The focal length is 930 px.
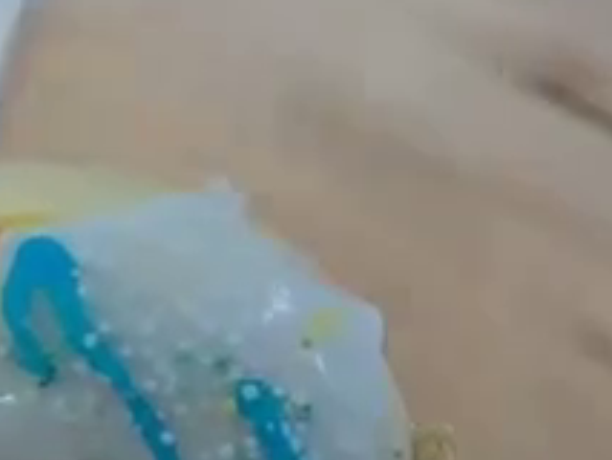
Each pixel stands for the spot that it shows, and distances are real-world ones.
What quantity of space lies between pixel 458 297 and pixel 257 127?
5.0 centimetres

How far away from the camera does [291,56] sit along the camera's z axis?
7.14 inches

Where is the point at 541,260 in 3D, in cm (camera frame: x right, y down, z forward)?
(4.3, 0.6, 18.1)

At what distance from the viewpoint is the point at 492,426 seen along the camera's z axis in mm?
183

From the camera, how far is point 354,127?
0.181 meters

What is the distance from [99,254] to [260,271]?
0.015m

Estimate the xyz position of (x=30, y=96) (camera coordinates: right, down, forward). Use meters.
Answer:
(-0.055, -0.026, 0.183)

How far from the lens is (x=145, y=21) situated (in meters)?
0.182

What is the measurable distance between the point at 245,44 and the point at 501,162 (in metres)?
0.052

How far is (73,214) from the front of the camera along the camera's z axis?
87mm

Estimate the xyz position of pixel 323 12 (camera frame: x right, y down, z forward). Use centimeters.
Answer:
(0.2, -4.0, 18.1)

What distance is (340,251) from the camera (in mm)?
183

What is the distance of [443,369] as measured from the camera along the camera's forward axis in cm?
18.3

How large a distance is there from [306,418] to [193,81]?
11.0cm

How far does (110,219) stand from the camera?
86 mm

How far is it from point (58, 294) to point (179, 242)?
12mm

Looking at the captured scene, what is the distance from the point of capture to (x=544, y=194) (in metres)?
0.181

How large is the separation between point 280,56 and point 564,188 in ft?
0.190
